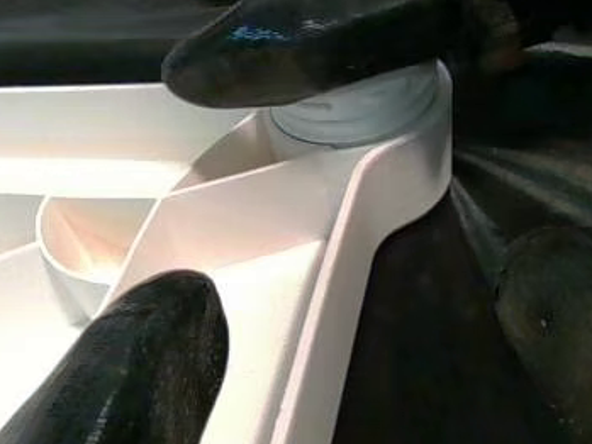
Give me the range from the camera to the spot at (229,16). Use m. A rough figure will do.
0.16m
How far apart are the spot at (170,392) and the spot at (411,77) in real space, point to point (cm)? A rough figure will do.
13cm
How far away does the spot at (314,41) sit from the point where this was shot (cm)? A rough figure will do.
16cm
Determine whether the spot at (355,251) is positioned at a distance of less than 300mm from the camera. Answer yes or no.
Yes
